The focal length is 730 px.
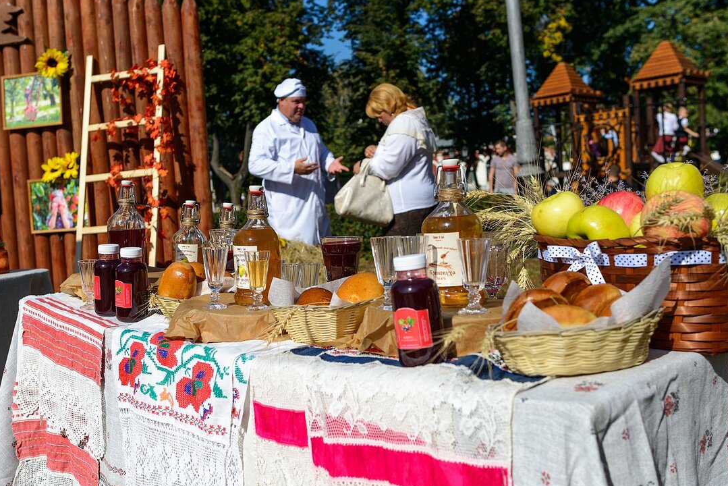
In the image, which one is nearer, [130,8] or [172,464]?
[172,464]

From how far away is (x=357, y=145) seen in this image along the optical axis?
16168 mm

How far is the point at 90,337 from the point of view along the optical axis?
2119 mm

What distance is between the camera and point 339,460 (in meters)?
1.42

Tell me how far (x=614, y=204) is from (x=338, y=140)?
733 inches

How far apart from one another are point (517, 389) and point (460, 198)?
2.02 feet

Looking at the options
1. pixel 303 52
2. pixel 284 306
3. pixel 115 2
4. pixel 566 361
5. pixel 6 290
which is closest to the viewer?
pixel 566 361

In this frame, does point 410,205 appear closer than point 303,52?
Yes

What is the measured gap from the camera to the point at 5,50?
5.41 meters

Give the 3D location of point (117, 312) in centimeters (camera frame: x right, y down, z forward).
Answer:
(-73, 20, 215)

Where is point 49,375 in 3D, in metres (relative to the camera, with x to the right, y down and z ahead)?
(-1.03, 0.44, 2.39)

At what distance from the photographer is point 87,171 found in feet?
17.5

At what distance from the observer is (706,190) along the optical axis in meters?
1.71

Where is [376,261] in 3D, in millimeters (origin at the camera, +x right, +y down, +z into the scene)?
(29, 41, 1628)

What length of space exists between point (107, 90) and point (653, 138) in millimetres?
8113

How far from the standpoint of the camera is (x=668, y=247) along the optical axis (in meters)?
1.44

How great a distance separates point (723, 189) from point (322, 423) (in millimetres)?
1070

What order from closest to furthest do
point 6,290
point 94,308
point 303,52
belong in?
point 94,308 < point 6,290 < point 303,52

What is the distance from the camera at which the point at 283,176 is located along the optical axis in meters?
4.29

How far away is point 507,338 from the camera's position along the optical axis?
127cm

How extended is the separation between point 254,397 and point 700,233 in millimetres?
983

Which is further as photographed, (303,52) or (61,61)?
(303,52)

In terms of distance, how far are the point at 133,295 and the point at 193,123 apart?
10.9 ft
